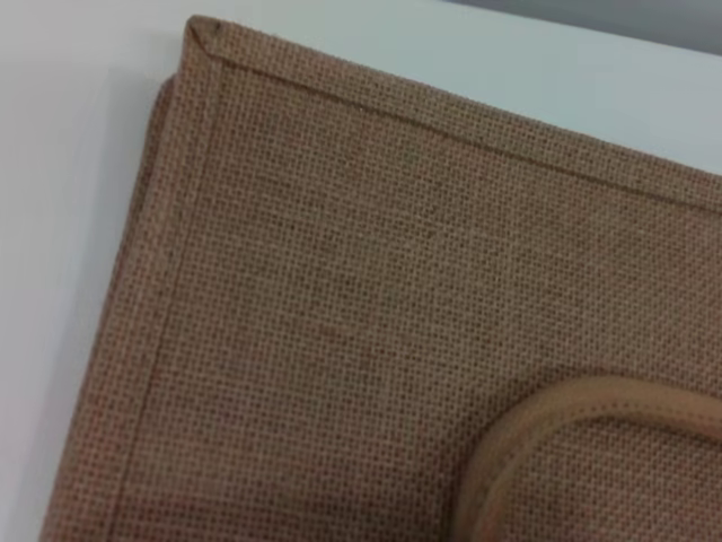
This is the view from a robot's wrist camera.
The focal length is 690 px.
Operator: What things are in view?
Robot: A brown woven bag with a handle, on a white surface
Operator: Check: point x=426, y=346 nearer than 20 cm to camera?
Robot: No.
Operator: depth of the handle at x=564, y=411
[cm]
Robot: 24.1 cm.
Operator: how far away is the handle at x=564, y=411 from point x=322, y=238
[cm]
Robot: 10.5 cm.
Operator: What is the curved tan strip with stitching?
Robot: A bag handle
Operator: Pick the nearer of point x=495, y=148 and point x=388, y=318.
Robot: Point x=388, y=318.
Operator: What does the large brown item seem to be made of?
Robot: Woven burlap or jute fabric
